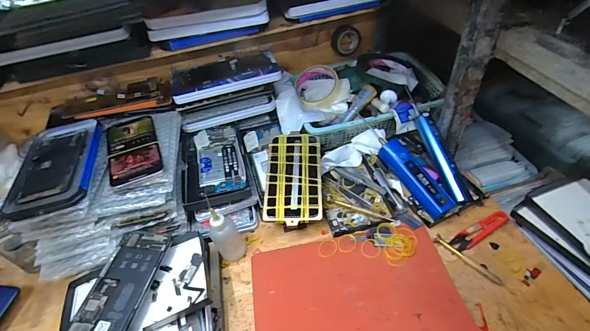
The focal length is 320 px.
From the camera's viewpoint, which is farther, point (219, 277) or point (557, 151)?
point (557, 151)

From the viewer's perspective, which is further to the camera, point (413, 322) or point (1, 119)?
point (1, 119)

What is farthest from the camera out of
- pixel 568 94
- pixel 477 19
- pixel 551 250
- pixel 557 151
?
pixel 557 151

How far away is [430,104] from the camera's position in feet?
1.81

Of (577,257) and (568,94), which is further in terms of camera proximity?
(577,257)

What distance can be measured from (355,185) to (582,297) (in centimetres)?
30.5

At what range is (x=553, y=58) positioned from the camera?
1.110 feet

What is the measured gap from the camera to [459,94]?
45.1 cm

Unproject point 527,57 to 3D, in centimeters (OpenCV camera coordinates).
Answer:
(26.4, -12.3, 36.8)

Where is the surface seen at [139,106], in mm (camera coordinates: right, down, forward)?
(-259, -98, 542)

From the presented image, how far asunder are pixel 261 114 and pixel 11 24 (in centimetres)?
36.4

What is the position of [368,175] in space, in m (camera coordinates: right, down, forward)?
(0.124, 0.016, 0.550)

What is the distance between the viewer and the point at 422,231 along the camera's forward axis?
463 mm

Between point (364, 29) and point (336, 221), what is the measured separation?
1.218 ft

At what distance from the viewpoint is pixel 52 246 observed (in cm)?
42.6

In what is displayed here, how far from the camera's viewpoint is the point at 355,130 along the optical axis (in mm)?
565

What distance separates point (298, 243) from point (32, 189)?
0.36 meters

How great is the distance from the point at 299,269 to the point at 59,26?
18.02 inches

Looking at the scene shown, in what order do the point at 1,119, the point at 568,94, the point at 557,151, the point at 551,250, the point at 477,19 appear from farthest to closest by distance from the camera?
the point at 557,151 → the point at 1,119 → the point at 551,250 → the point at 477,19 → the point at 568,94

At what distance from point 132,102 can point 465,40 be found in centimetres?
50.8

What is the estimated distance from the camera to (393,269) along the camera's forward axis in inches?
16.88

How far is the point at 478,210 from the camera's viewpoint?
47.9 cm

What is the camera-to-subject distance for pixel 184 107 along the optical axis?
1.810 ft
